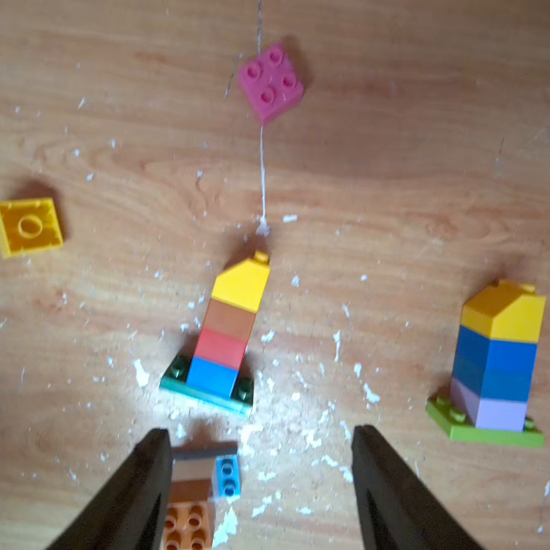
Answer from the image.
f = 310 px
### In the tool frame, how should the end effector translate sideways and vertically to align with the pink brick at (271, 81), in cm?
It's 0.5 cm right and 9.9 cm up.

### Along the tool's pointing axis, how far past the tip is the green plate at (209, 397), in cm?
8.5 cm more.

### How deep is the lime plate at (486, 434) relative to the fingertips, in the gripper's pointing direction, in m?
0.079 m forward.

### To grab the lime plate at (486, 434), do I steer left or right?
Right for the lime plate at (486, 434).

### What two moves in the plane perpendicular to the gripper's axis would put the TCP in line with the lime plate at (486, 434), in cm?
You'd move 15.2 cm right and 10.0 cm down.

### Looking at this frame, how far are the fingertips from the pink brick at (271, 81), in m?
The gap is 0.189 m.

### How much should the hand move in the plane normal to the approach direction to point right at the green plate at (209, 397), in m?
You'd move 0.036 m left and 0.077 m down.

